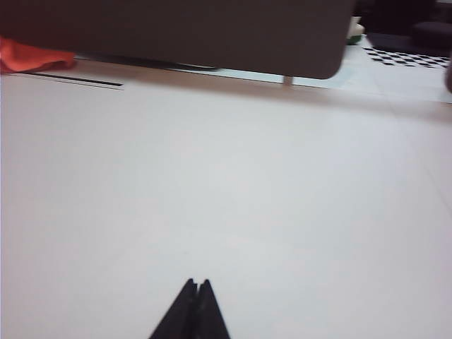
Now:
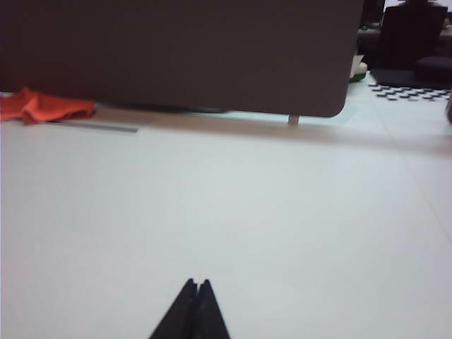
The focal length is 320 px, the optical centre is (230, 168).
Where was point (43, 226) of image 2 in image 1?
[21, 182]
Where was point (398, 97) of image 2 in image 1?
[394, 62]
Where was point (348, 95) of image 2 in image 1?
[344, 58]
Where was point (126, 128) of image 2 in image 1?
[110, 82]
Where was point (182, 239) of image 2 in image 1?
[173, 198]
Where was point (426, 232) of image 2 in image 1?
[422, 197]
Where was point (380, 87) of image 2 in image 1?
[375, 51]
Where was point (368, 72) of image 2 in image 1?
[363, 35]
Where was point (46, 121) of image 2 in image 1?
[22, 71]
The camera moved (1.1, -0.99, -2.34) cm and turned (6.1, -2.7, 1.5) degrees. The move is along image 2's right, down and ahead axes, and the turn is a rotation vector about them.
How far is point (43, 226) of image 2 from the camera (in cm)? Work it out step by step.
Match in image 1: (21, 182)
Lens distortion: small
Corrected for the turn = (21, 182) rotated by (-6.1, 2.7, -1.5) degrees = (41, 221)
Shift in y = 221 - 226 = -5 px, too small to triangulate
Depth ≈ 39.1 cm
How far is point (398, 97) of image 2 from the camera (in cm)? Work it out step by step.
Match in image 1: (394, 62)
Lens distortion: small
Corrected for the turn = (394, 62) rotated by (-6.1, 2.7, -1.5) degrees = (406, 92)
Shift in x = 406 - 398 = 8 px, too small to triangulate
Depth ≈ 95.6 cm
